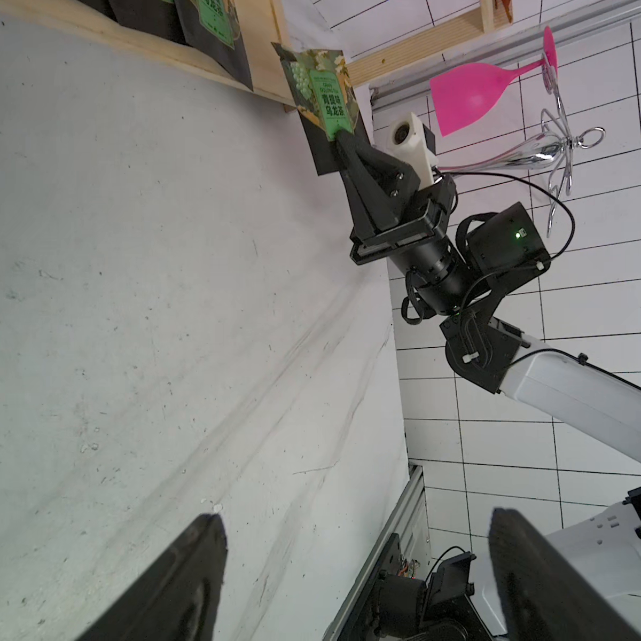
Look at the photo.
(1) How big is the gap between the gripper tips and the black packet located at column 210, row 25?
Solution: 0.32 m.
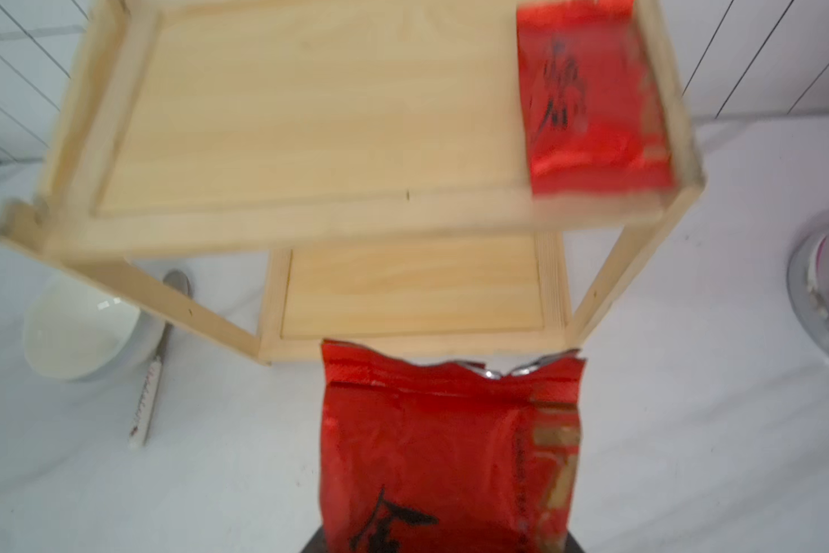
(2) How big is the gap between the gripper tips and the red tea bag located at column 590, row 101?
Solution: 0.16 m.
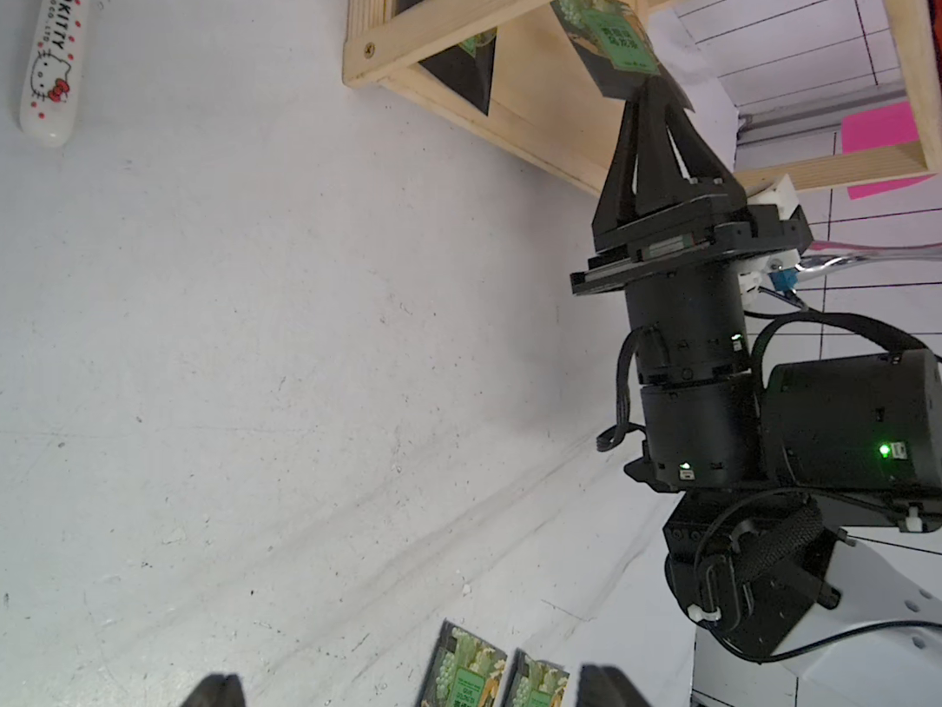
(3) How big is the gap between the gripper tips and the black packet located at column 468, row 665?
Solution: 0.32 m.
